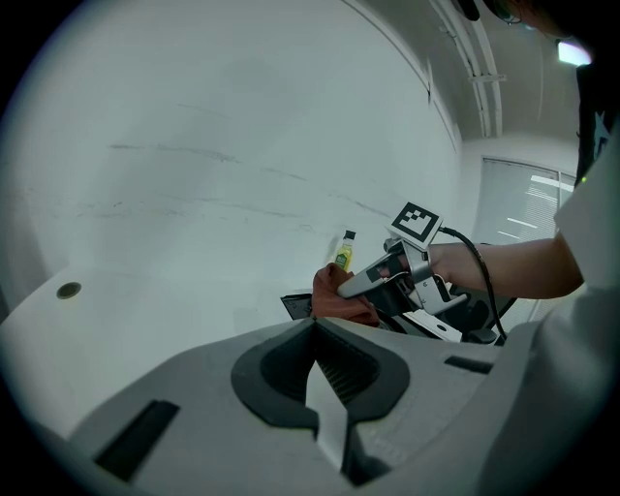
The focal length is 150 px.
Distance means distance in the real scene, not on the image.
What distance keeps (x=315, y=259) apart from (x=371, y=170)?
0.405m

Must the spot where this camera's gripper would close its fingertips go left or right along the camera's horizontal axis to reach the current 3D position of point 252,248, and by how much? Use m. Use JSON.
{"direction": "left", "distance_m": 0.166}

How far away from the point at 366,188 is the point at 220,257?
543 mm

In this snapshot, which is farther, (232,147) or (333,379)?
(232,147)

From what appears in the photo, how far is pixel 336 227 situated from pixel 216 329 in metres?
0.443

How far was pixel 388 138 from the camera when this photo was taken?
50.6 centimetres

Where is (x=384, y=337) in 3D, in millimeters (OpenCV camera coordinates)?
(40, 50, 68)

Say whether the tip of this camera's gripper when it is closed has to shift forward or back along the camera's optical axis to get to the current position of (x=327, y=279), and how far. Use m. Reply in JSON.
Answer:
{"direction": "forward", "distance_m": 0.131}

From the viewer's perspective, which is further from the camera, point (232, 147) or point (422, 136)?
point (422, 136)

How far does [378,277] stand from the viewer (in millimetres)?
194

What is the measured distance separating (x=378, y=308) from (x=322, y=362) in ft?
0.559

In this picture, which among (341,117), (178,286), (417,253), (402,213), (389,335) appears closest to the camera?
(389,335)

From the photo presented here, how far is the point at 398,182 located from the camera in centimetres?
61.7

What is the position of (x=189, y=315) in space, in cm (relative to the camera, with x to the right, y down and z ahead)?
(-23.5, 13.2, 22.0)

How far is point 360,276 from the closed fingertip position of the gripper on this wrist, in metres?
0.117

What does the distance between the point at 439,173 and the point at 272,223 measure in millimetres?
1353

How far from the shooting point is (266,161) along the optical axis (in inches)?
12.93

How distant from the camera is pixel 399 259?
190mm

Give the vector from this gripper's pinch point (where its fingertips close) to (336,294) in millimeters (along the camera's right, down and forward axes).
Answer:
(34, 26, 123)

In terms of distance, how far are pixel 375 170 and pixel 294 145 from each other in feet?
1.132

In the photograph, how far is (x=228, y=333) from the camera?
219 millimetres

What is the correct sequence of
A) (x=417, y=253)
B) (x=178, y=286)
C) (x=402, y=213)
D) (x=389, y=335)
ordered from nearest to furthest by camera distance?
1. (x=389, y=335)
2. (x=417, y=253)
3. (x=402, y=213)
4. (x=178, y=286)

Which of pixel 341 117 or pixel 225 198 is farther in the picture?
pixel 341 117

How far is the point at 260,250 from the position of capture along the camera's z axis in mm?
391

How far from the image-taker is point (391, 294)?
8.66 inches

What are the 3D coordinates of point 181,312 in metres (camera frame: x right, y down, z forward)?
(-0.253, 0.128, 0.218)

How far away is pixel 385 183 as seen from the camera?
56.8 centimetres
